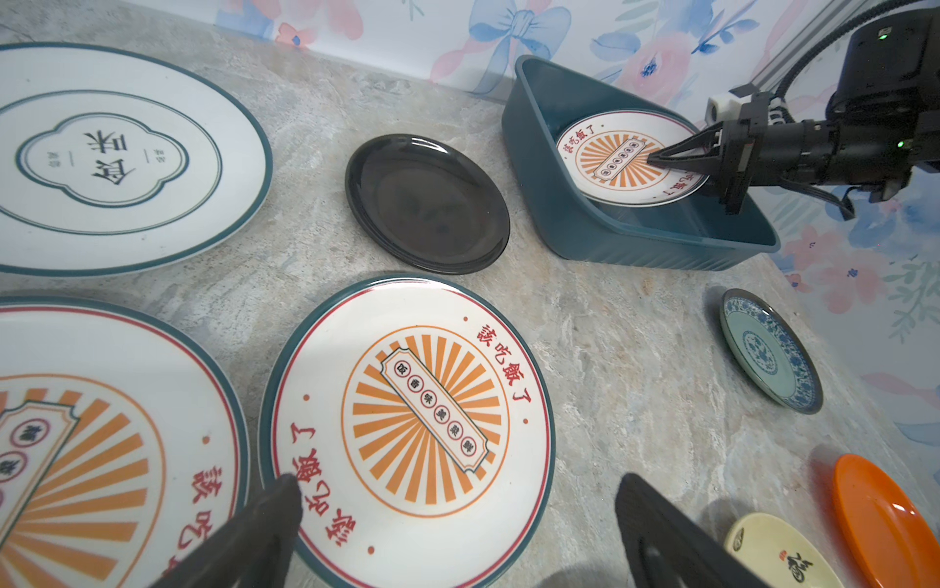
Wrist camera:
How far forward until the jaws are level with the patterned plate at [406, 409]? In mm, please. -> 96 mm ahead.
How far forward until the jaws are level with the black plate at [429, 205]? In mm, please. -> 244 mm ahead.
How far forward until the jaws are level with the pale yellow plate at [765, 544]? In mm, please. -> 95 mm ahead.
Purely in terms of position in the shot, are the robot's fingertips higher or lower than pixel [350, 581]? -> The robot's fingertips are higher in the shot.
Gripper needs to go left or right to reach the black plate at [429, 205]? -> Left.
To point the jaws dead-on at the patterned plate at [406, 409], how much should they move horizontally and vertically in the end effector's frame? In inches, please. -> The alignment correction needed for the patterned plate at [406, 409] in the end effector's frame is 1.4 in to the left and 2.6 in down.
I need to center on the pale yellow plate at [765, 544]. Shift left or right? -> Confirmed: right.
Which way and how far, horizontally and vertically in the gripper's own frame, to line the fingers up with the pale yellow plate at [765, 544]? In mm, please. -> It's 251 mm to the right and 204 mm down.
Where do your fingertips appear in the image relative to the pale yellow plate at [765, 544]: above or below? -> In the image, the fingertips are above the pale yellow plate at [765, 544].
